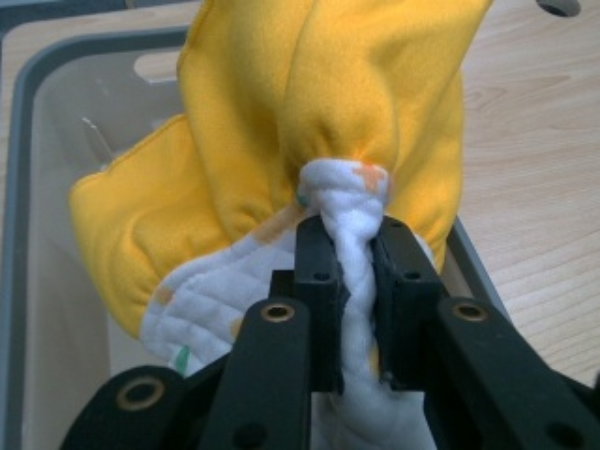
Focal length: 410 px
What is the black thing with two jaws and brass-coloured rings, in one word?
Gripper
depth of the white quilted underside @ (345, 199)
(Unit: inches) Answer in a sentence.
Along the camera's viewing axis, the white quilted underside @ (345, 199) is 3.6 inches out.
For this image, determine the depth of pixel (100, 154). (Unit: inches) Answer in a sentence.
From where the picture was taken, pixel (100, 154) is about 11.3 inches away.
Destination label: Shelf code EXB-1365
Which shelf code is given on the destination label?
EXB-1365
What distance separates pixel (585, 105) from the camera in inches? Answer in a sentence.
The camera sees pixel (585, 105) at a depth of 14.1 inches.
Quick check: how far is pixel (473, 98) from the white quilted underside @ (345, 199) in inches? Answer in a sentence.
A straight line from pixel (473, 98) to the white quilted underside @ (345, 199) would be 12.5 inches long.
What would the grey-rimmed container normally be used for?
Holding or storing things
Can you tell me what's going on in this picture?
A black gripper is pinching a yellow and white piece of fabric over a plastic bin on a wooden surface.
